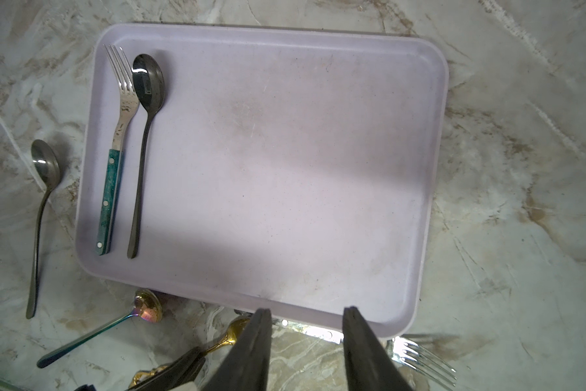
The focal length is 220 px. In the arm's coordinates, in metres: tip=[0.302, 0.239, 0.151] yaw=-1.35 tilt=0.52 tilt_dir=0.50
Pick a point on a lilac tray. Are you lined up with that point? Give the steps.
Lilac tray: at (296, 131)
Spot straight below the gripper: (329, 252)
Offset right in the image ≈ -0.034 m
Offset up in the image ≈ 0.117 m
Image right, in the arm's axes = (cos(yaw), sin(yaw)) = (cos(-1.35), sin(-1.35)) = (0.219, -0.976)
Image up, in the arm's axes = (-sin(yaw), cos(yaw)) = (0.976, 0.219)
Move = offset right × image right + offset up × image up = -0.034 × (0.219, -0.976) + 0.117 × (0.976, 0.219) = (0.107, 0.059) m
Goal = tip + move = (0.302, 0.239) + (0.107, 0.059) = (0.409, 0.298) m
Length of the move = √(0.107² + 0.059²) = 0.122 m
Lined up (within 0.02 m)? 0.122 ≥ 0.02, so no
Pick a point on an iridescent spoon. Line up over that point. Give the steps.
Iridescent spoon: at (146, 308)
Spot straight below the gripper: (329, 252)
Offset right in the image ≈ -0.199 m
Offset up in the image ≈ -0.064 m
Image right, in the arm's axes = (cos(yaw), sin(yaw)) = (cos(-1.35), sin(-1.35)) = (0.219, -0.976)
Image up, in the arm's axes = (-sin(yaw), cos(yaw)) = (0.976, 0.219)
Move = offset right × image right + offset up × image up = -0.199 × (0.219, -0.976) + (-0.064) × (0.976, 0.219) = (-0.106, 0.180) m
Goal = tip + move = (0.302, 0.239) + (-0.106, 0.180) = (0.196, 0.419) m
Length of the move = √((-0.106)² + 0.180²) = 0.209 m
Lined up to begin with (within 0.02 m)? 0.209 ≥ 0.02, so no
